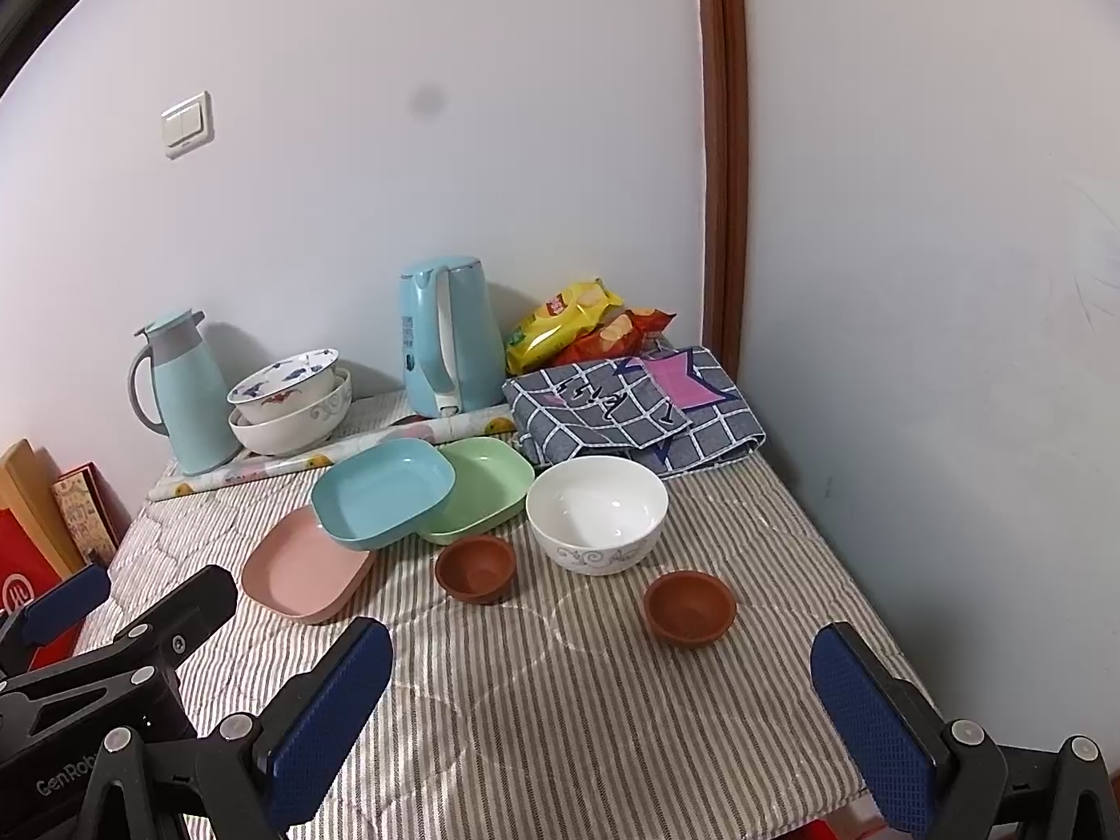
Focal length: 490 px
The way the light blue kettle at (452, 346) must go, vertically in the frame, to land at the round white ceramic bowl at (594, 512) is down.
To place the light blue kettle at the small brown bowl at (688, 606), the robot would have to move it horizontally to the right in the image.
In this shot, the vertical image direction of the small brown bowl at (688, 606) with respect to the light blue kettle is down.
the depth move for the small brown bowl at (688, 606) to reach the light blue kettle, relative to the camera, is farther
